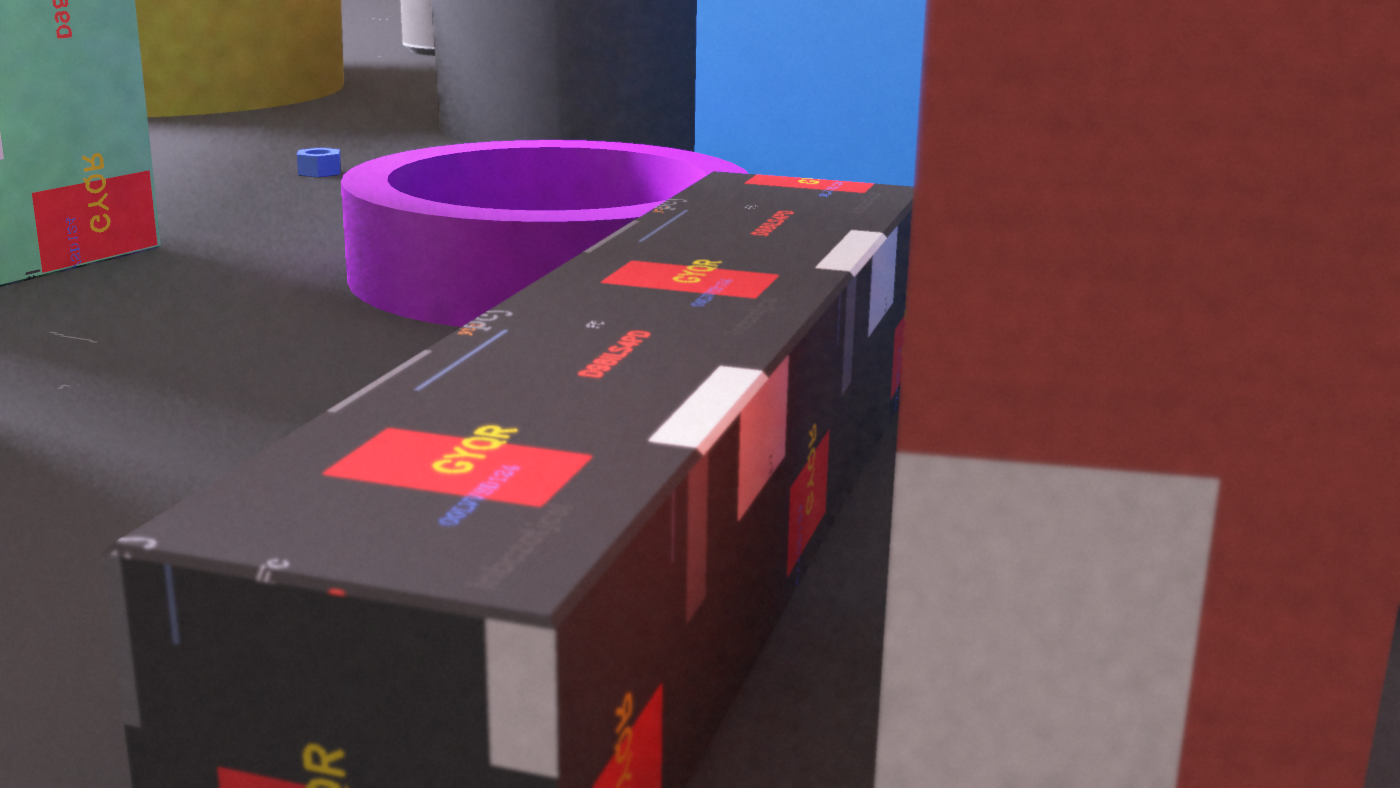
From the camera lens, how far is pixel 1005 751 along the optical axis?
0.359 ft

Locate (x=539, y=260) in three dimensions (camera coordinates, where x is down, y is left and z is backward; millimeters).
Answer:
(-28, 34, -315)

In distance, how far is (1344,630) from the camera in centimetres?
10.2

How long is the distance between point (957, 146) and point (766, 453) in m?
0.088

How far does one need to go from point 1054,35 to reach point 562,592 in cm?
5.9

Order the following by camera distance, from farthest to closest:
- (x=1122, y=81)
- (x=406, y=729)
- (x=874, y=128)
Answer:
1. (x=874, y=128)
2. (x=406, y=729)
3. (x=1122, y=81)

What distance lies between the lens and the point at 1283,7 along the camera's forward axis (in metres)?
0.090

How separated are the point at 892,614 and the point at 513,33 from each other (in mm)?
419

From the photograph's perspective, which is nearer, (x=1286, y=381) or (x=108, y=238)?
(x=1286, y=381)

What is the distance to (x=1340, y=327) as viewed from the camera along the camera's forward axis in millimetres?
95

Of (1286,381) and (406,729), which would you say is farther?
(406,729)

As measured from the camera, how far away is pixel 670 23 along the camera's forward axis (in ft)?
1.584

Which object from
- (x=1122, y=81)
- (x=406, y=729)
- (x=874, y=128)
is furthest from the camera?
(x=874, y=128)

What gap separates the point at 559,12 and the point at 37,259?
0.644ft

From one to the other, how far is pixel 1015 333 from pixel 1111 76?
0.057 feet

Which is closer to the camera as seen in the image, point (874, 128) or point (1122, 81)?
point (1122, 81)

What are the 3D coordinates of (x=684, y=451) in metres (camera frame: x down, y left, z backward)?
(0.006, 0.002, -0.153)

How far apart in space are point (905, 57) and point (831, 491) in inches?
6.21

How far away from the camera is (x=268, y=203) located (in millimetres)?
434

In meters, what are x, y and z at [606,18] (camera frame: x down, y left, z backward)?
(-0.121, 0.030, -0.483)

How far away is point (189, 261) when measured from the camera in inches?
14.61

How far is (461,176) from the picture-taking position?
38.7cm

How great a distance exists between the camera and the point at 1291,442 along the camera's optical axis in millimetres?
98
